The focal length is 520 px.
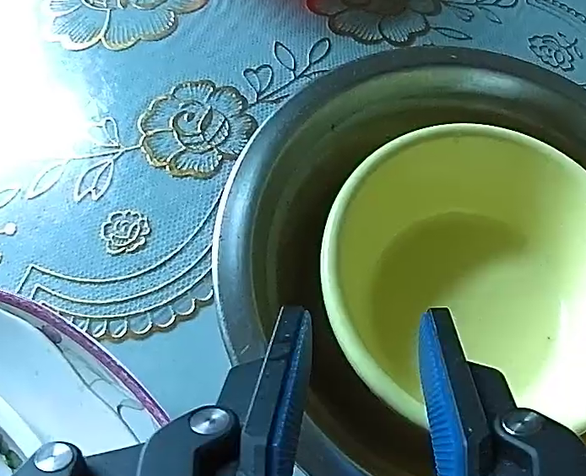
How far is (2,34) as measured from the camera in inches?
10.41

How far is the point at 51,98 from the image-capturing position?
9.49 inches

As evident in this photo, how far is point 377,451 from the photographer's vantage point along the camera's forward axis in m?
0.128

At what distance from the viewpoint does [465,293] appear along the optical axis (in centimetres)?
18.7

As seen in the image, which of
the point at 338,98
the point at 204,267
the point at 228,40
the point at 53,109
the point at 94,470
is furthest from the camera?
the point at 228,40

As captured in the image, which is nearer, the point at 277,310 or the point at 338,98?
the point at 277,310

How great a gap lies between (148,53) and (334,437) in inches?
8.53

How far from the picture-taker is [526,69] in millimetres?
181

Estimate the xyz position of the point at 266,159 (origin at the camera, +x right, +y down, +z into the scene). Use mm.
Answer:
(-8, -24, 159)

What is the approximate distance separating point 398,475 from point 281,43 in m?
0.221

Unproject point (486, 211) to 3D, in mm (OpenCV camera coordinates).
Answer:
(76, -10, 194)

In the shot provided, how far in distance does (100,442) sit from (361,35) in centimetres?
23.9

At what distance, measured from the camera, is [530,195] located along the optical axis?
0.603 feet

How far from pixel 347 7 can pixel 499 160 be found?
0.155 m

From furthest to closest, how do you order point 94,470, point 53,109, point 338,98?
1. point 53,109
2. point 338,98
3. point 94,470

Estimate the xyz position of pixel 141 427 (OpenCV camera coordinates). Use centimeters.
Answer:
(-4.5, 5.5, 13.9)

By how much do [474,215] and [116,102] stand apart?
17.6 cm

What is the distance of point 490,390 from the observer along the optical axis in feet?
0.294

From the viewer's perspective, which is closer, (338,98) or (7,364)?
(7,364)

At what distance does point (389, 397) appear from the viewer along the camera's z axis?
131 millimetres

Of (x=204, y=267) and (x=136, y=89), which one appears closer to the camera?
(x=204, y=267)

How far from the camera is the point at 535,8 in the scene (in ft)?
0.978

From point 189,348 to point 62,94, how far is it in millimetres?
149
